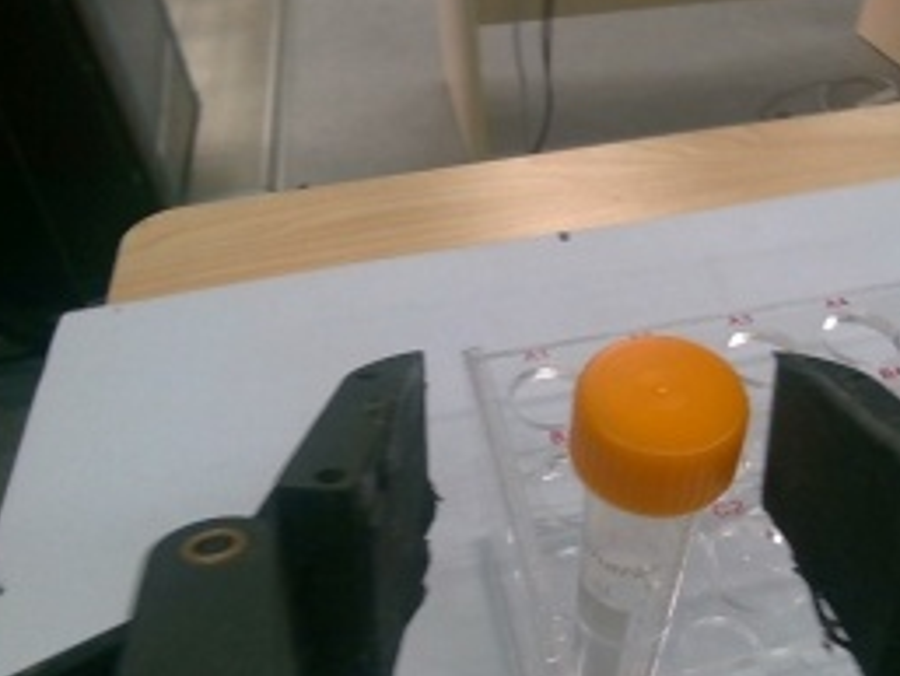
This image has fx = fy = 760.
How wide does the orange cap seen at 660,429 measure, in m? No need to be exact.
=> 0.02 m
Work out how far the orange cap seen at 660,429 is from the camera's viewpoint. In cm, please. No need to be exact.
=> 9 cm
